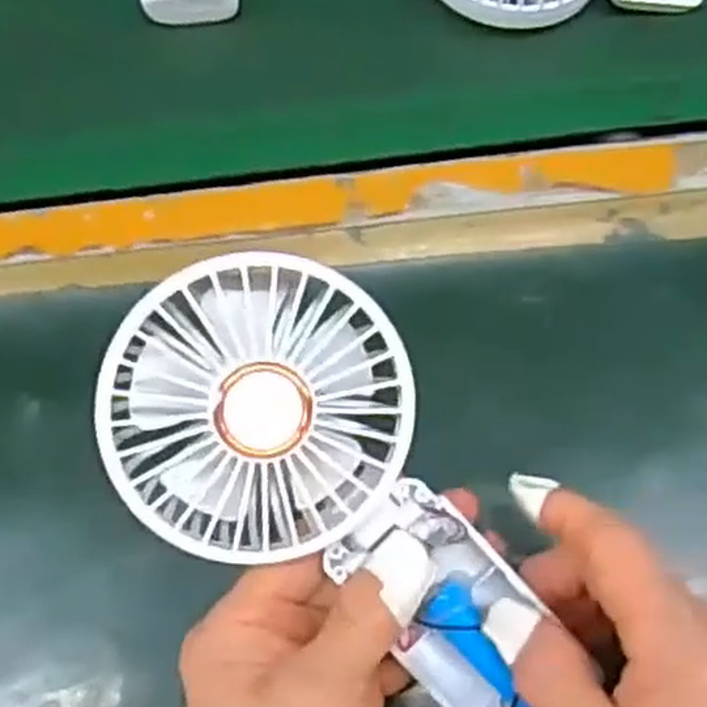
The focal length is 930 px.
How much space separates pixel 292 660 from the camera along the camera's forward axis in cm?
26.7

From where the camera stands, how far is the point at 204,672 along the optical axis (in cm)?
27.6

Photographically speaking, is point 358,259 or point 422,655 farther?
point 358,259

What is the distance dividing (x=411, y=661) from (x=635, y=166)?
234 mm

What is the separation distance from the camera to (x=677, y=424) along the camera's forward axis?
377 mm

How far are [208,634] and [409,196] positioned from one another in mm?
206

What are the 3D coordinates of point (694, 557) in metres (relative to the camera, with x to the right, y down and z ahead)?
(0.135, 0.081, 0.360)

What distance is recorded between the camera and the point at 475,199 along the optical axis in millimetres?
403

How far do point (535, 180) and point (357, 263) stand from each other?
87mm

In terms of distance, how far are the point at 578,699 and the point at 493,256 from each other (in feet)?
0.645

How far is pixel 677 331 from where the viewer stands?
0.384m

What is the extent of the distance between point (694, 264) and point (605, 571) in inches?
6.94

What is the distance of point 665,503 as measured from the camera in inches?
14.55

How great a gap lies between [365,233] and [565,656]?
19.9 centimetres

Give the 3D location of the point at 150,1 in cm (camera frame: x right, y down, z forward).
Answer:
(-9.3, -16.4, 44.6)

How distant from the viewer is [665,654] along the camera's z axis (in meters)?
0.247

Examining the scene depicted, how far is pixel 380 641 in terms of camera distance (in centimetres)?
26.7

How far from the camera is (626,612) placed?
0.850 ft

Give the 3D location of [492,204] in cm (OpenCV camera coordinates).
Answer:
(6.1, -6.5, 40.2)

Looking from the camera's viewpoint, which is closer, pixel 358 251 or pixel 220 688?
pixel 220 688

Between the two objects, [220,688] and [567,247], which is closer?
[220,688]
